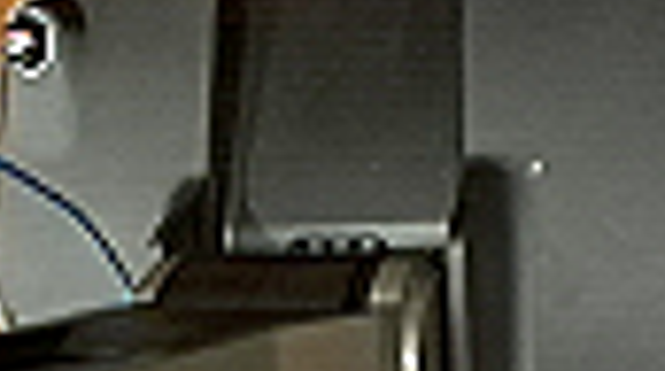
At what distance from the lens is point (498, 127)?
412mm

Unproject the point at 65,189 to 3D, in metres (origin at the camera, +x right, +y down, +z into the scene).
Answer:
(-0.208, 0.004, 0.561)

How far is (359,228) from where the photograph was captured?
0.48 m

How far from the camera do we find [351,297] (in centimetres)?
34.4

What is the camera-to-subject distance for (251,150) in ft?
1.74

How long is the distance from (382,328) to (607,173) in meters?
0.16

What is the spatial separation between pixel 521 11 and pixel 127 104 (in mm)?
301

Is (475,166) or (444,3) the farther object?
(444,3)

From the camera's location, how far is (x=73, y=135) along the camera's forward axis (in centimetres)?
56.6

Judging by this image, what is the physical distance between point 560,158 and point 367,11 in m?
0.19

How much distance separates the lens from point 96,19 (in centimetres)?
57.7

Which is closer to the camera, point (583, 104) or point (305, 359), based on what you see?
point (305, 359)

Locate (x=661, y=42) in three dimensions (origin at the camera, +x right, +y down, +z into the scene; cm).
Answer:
(18.3, -8.0, 38.4)

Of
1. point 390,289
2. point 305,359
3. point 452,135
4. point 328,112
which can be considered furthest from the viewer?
point 328,112

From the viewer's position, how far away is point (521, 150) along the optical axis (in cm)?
40.4

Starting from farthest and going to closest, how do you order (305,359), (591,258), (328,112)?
1. (328,112)
2. (591,258)
3. (305,359)

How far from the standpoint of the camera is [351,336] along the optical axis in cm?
30.9

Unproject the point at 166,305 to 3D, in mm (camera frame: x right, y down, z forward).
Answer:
(-87, 63, 368)

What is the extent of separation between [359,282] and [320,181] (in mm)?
159

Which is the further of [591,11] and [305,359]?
[591,11]

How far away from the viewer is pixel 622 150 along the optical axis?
38.3 cm

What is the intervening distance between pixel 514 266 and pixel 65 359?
0.786 feet

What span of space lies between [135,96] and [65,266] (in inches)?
5.59
